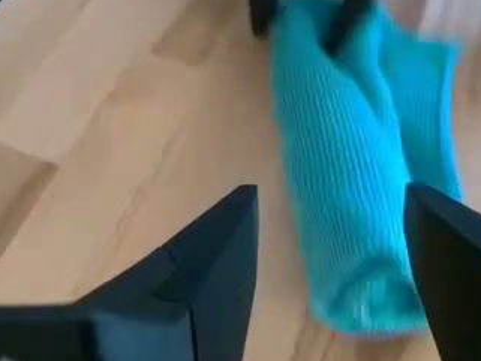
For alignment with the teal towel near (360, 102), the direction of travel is right.
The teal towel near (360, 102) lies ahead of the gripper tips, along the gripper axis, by 8 cm.
